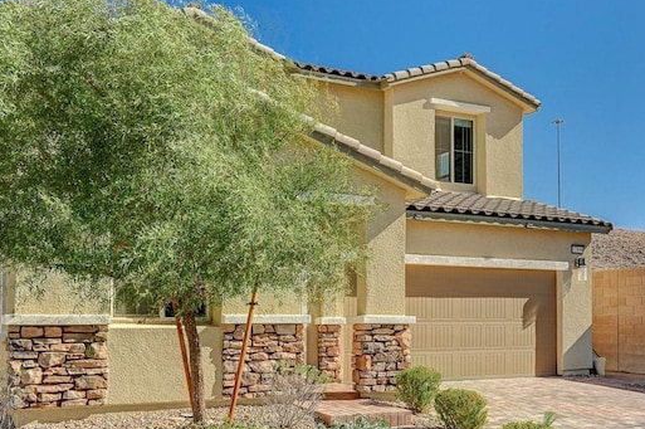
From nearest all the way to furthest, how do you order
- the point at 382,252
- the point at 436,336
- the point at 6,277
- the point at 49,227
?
the point at 49,227, the point at 6,277, the point at 382,252, the point at 436,336

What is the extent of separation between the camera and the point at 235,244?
6.45 metres

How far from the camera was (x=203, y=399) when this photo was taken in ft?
28.9

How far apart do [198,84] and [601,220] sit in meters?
13.7

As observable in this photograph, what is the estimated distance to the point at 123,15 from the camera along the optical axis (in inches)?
273

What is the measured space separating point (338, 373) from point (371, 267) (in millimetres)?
2157

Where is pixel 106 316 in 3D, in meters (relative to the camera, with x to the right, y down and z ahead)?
(-3.26, 1.53, 10.47)

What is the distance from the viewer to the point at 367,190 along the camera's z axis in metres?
9.35

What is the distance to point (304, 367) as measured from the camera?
10869 millimetres

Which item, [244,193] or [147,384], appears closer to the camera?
[244,193]

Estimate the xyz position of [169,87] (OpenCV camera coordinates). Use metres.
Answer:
(-1.47, -1.22, 6.60)

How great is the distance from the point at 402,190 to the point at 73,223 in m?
7.37

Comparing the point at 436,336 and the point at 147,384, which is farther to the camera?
the point at 436,336

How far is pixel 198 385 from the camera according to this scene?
344 inches

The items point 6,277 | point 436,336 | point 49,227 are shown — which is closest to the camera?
point 49,227

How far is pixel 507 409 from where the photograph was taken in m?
12.4

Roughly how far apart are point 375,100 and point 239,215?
11314 millimetres

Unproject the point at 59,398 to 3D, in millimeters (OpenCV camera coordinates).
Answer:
(-3830, 2674, 10146)

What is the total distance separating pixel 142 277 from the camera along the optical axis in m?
6.32

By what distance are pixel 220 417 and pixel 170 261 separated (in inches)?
191

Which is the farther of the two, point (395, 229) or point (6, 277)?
point (395, 229)

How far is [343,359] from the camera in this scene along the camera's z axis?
44.9 ft

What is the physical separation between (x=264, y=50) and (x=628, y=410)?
9.22 meters
